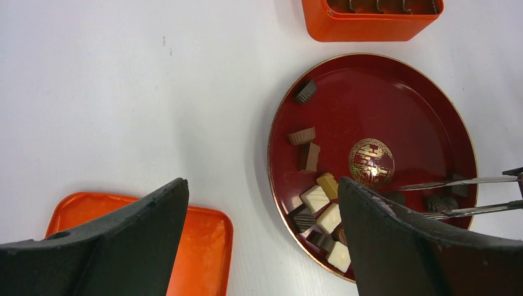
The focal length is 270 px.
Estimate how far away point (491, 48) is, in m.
0.454
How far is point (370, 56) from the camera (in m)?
0.368
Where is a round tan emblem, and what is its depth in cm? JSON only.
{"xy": [371, 160], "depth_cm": 36.1}
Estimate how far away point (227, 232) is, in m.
0.304
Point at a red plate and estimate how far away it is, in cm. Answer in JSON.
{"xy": [382, 114], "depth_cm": 37.9}
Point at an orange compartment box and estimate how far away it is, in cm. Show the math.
Position in the image: (333, 26)
Opposite edges: (305, 20), (433, 20)
Span in the image = 433 - 305 = 128 px
Actual span ≈ 17.8 cm
Depth = focal length × actual span / span in the image = 270 × 17.8 / 128 = 37.5 cm
